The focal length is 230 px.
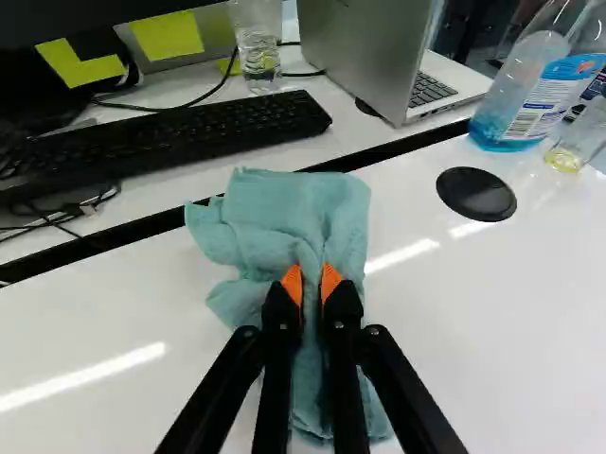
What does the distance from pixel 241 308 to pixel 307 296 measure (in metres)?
0.06

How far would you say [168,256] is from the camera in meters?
0.23

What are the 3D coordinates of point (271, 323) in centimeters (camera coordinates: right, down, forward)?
(-2.2, 4.7, 12.3)

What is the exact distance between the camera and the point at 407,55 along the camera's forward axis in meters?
0.26

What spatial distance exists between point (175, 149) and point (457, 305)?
350 mm

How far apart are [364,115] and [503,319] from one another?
32.2 centimetres

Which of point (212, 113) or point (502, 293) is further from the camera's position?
point (212, 113)

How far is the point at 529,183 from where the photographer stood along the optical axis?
28.1 centimetres

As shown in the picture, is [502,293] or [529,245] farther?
[529,245]

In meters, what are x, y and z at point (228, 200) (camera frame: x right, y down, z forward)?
(-0.077, -0.033, 0.212)

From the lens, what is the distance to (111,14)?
0.723 feet

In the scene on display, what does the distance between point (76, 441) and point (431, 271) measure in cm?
31.2

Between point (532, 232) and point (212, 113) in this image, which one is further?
point (212, 113)

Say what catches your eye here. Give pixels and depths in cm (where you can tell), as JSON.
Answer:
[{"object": "white desk", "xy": [492, 323], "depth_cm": 19.1}, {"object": "black keyboard", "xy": [190, 132], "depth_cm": 29.5}, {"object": "black disc", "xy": [475, 194], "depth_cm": 27.0}, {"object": "glass", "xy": [258, 57]}, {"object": "clear cup", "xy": [573, 142]}, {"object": "open laptop", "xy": [374, 52], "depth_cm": 30.2}]

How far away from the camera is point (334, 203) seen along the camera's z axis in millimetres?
204

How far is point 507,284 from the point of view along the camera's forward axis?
210mm

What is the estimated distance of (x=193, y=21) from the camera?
285 millimetres

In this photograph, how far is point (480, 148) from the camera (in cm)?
32.0
